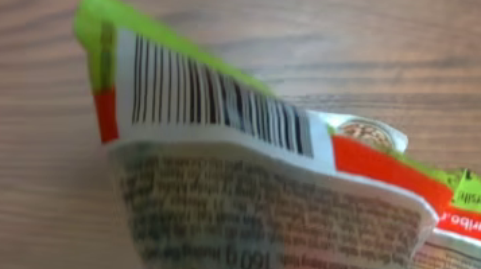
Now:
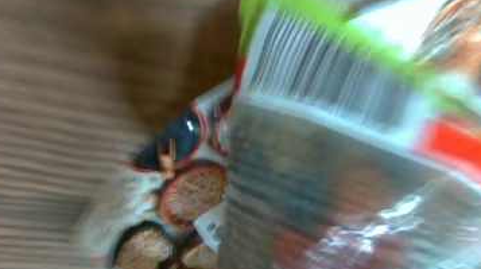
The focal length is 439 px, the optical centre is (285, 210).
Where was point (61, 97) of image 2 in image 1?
[109, 247]
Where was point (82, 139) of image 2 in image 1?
[118, 268]
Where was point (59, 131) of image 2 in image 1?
[107, 264]
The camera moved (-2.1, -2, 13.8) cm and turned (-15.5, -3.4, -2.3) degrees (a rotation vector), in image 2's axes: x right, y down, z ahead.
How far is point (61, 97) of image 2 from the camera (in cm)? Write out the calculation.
Match in image 1: (109, 247)
Lens distortion: small
Corrected for the turn = (109, 247) rotated by (15.5, 3.4, 2.3) degrees = (137, 121)
Shift in x = 137 - 61 = 76 px
Pixels from centre = 137 - 285 = -148 px
Depth = (focal length × move right - pixels from centre × move ahead) / shift = (439 × (-2.1) - (-148) × 13.8) / 76 = (-921.9 - (-2042.4)) / 76 = 1120.5 / 76 = 14.7 cm
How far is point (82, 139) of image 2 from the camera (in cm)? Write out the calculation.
Match in image 1: (118, 268)
Lens distortion: small
Corrected for the turn = (118, 268) rotated by (15.5, 3.4, 2.3) degrees = (147, 142)
Shift in x = 147 - 82 = 65 px
Pixels from centre = 147 - 285 = -138 px
Depth = (focal length × move right - pixels from centre × move ahead) / shift = (439 × (-2.1) - (-138) × 13.8) / 65 = (-921.9 - (-1904.4)) / 65 = 982.5 / 65 = 15.1 cm
